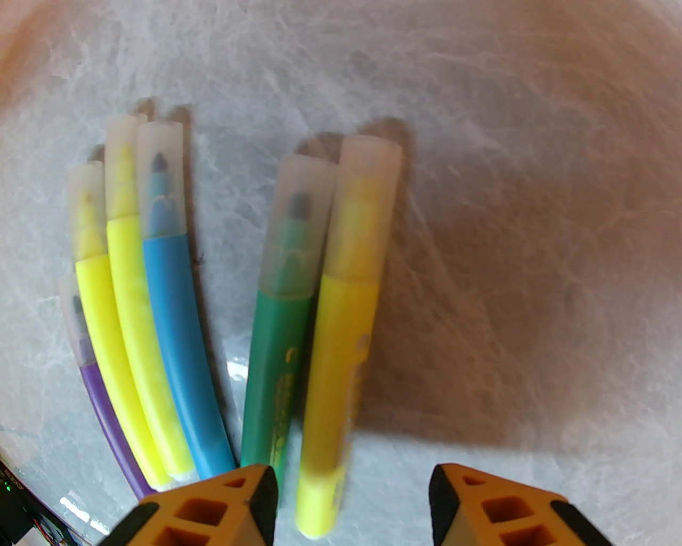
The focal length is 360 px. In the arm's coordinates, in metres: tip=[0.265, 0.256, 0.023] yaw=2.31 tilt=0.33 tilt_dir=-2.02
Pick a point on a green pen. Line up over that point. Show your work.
Green pen: at (276, 362)
Where the gripper would land: (360, 435)
Error right in the image ≈ -0.022 m
Error up in the image ≈ 0.029 m
Image right, in the arm's axes = (cos(yaw), sin(yaw)) = (cos(2.31), sin(2.31)) = (-0.674, 0.739)
Image up, in the arm's axes = (-sin(yaw), cos(yaw)) = (-0.739, -0.674)
Move = error right * image right + error up * image up = -0.022 * (-0.674, 0.739) + 0.029 * (-0.739, -0.674) = (-0.007, -0.036) m
New position = tip + move = (0.265, 0.256) + (-0.007, -0.036) = (0.258, 0.220) m
Distance to move = sqrt((-0.007)^2 + (-0.036)^2) = 0.037 m
Lined up before the move (within 0.02 m)? 0.037 >= 0.02, so no
